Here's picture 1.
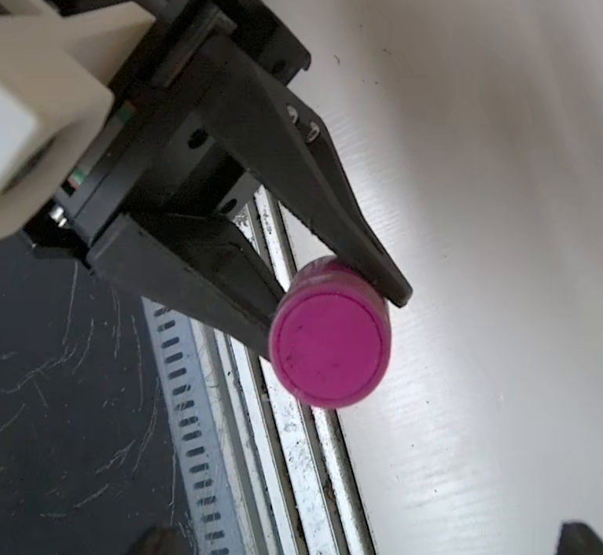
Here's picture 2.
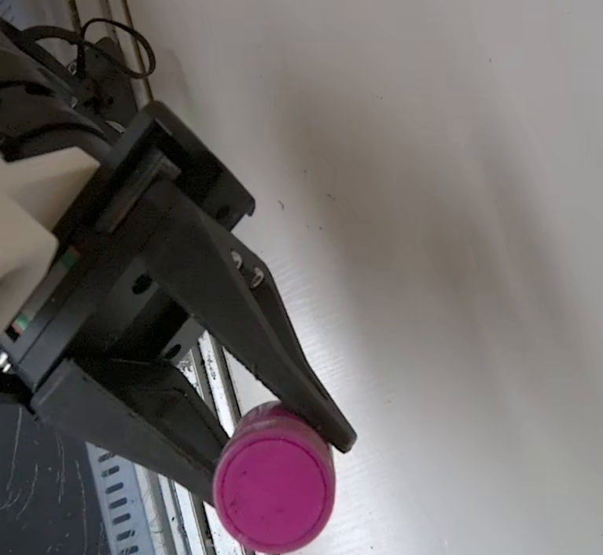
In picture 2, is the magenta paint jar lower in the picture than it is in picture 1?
yes
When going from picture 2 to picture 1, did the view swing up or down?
down
